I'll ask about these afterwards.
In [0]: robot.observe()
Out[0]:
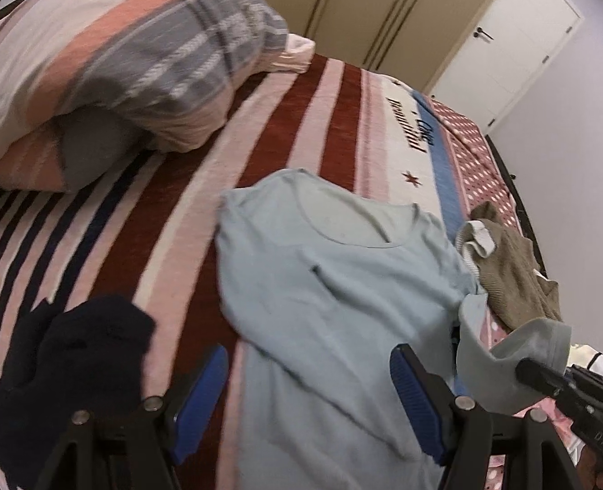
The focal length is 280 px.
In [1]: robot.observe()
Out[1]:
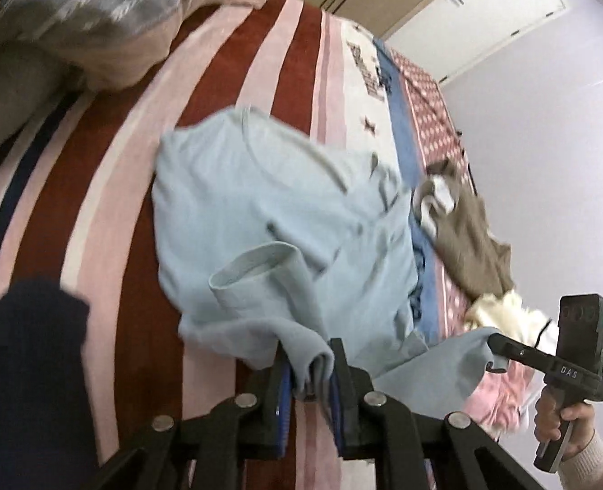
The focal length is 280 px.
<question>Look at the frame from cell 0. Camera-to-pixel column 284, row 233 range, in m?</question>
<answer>Its depth is about 0.424 metres.</answer>
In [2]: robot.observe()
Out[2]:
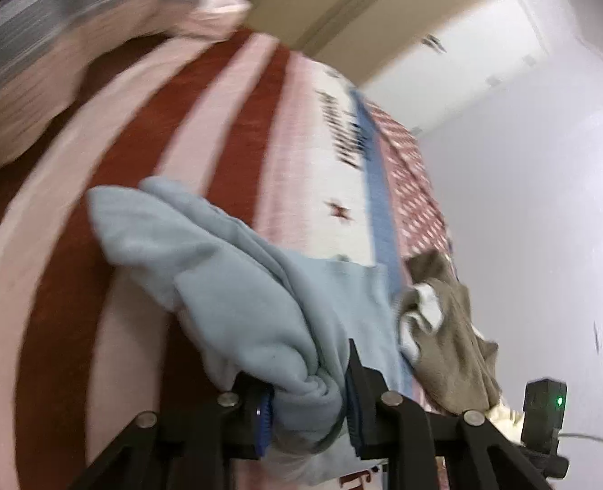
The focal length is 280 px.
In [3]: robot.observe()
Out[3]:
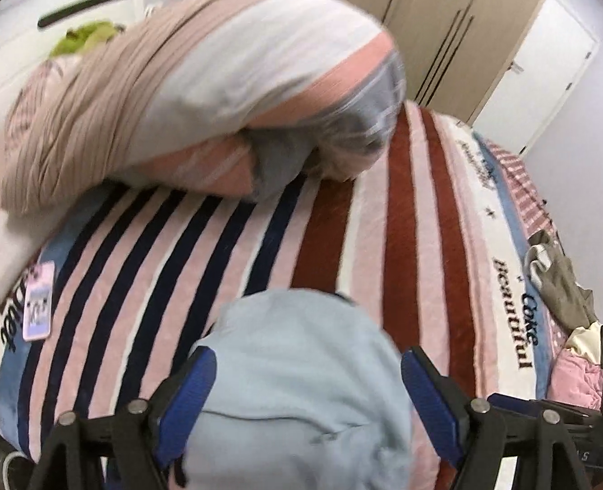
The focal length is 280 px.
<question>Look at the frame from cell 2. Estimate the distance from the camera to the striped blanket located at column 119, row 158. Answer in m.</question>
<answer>It's roughly 0.256 metres from the lens.</answer>
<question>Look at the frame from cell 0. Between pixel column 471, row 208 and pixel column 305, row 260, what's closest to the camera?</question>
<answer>Pixel column 305, row 260 is the nearer one.</answer>
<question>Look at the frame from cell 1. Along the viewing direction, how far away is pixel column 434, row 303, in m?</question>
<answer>Roughly 0.461 metres from the viewpoint.</answer>
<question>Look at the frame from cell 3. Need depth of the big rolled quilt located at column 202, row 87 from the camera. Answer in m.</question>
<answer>Estimated at 0.266 metres.</answer>
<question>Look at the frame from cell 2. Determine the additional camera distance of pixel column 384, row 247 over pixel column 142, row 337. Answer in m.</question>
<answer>My estimate is 0.285 metres.</answer>
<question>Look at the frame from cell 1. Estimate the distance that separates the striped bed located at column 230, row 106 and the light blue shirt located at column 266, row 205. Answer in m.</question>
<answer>Looks like 0.197 metres.</answer>
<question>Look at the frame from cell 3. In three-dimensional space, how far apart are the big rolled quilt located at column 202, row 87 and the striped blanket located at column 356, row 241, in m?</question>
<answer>About 0.372 metres apart.</answer>
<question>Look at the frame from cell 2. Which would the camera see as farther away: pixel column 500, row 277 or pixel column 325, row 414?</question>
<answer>Farther: pixel column 500, row 277</answer>
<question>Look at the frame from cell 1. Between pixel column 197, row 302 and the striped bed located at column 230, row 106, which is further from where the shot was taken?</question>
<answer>The striped bed located at column 230, row 106 is deeper.</answer>
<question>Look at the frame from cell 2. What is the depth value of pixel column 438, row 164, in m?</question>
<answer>Close to 2.181 metres.</answer>
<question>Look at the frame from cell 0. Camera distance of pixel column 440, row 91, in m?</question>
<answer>The depth is 2.000 metres.</answer>
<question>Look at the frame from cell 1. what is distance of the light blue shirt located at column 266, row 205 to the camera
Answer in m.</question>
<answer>Roughly 0.327 metres.</answer>
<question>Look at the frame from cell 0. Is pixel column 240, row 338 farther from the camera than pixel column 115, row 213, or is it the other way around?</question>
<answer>The more distant is pixel column 115, row 213.</answer>
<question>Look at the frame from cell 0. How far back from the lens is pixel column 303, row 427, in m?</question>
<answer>Roughly 0.271 metres.</answer>
